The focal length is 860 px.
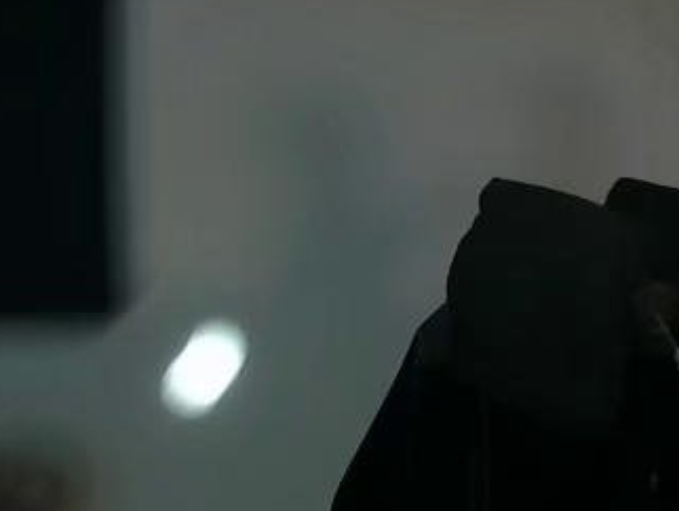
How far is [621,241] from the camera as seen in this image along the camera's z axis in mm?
89

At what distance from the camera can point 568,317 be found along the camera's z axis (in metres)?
0.083

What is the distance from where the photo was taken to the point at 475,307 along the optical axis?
0.281 ft

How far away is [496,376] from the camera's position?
81mm

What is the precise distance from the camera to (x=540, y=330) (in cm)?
8.2

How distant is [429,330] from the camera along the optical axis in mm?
88

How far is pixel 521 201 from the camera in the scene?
9.4cm

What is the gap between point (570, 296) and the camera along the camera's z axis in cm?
8.4

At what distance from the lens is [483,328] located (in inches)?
3.29
